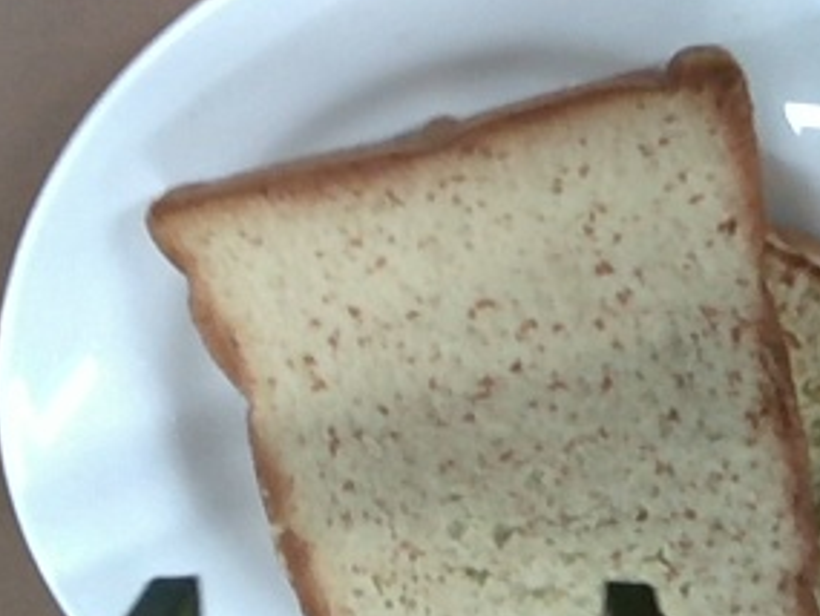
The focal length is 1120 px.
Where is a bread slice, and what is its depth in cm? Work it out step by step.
Position in the image: (496, 332)
Edge pixels: (264, 504), (783, 363)
Apparent size = √((783 - 264)² + (504 - 363)²) = 538 px
Physical size ≈ 11.2 cm
Distance from the camera = focal length · physical size / apparent size = 1120 · 11.2 / 538 = 23.3 cm
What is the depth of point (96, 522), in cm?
24.2
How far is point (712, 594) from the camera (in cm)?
24.6
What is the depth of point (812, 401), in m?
0.247
